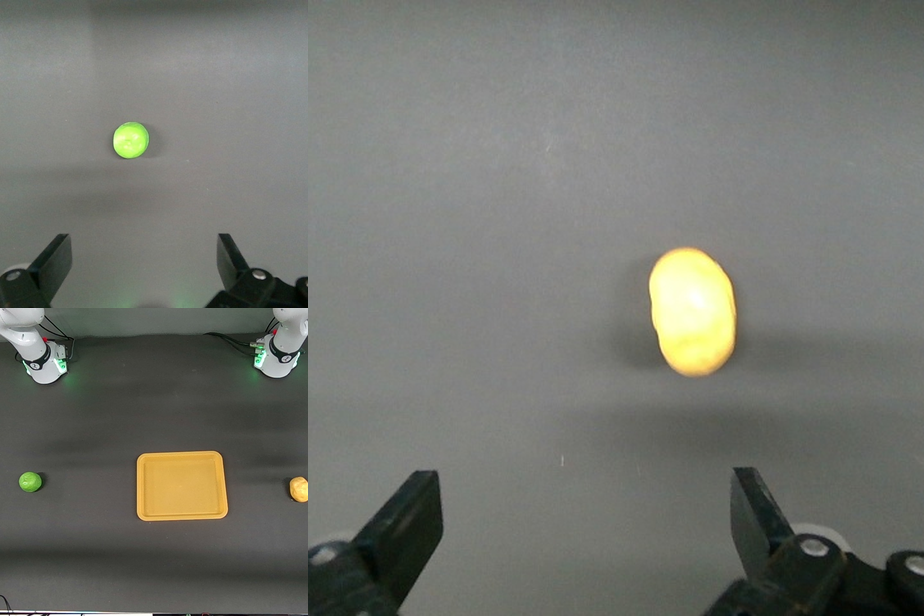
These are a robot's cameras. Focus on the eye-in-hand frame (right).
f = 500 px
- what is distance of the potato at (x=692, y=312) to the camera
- Estimated at 35.2 cm.
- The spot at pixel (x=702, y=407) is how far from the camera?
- The camera is 42.2 cm from the spot at pixel (x=702, y=407).
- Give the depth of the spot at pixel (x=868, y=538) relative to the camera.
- 43.4 cm.
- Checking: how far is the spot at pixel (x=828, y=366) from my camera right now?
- About 41.1 cm.
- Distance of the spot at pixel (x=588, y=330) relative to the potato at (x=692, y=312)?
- Just about 10.2 cm.
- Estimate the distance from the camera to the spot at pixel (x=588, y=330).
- I'd say 41.6 cm.
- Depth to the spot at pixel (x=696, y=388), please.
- 42.0 cm from the camera.
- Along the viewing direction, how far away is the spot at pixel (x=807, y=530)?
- That's 43.3 cm.
